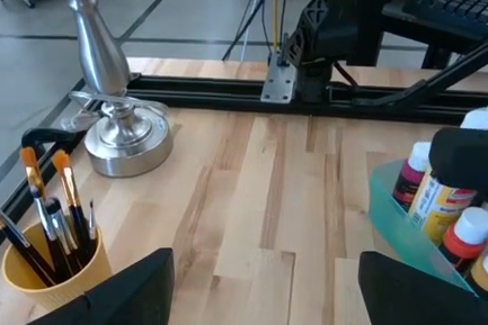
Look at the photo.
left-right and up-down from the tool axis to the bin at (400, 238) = right 16.9 cm; down 11.7 cm
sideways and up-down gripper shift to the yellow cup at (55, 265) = left 17.7 cm; down 11.7 cm
